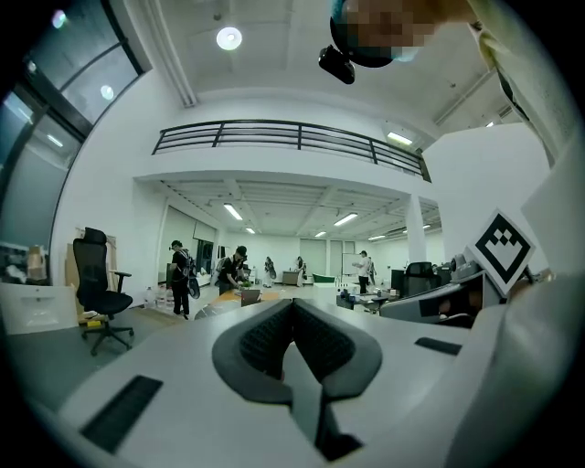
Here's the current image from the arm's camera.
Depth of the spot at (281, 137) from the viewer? 243.1cm
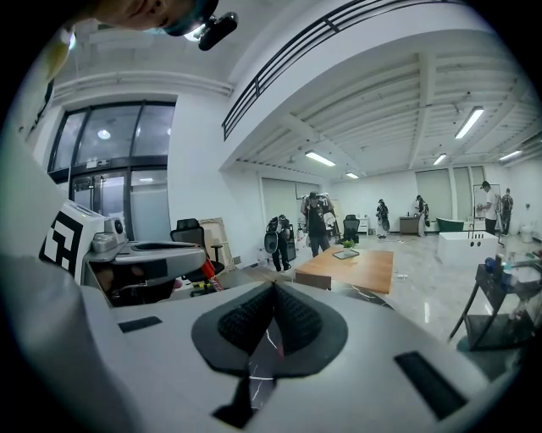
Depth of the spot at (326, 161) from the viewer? 308.8cm
